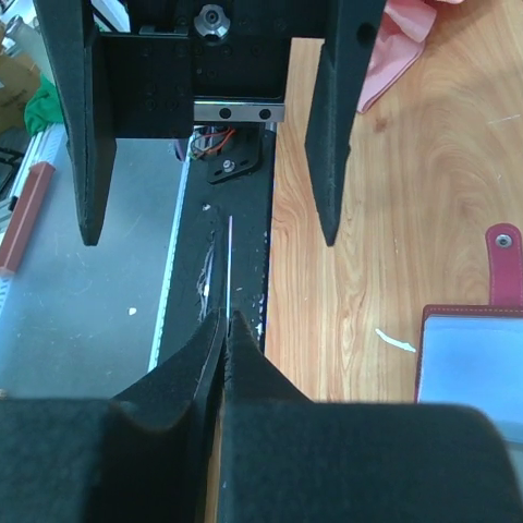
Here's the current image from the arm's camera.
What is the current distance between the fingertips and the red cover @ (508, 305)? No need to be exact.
0.23 m.

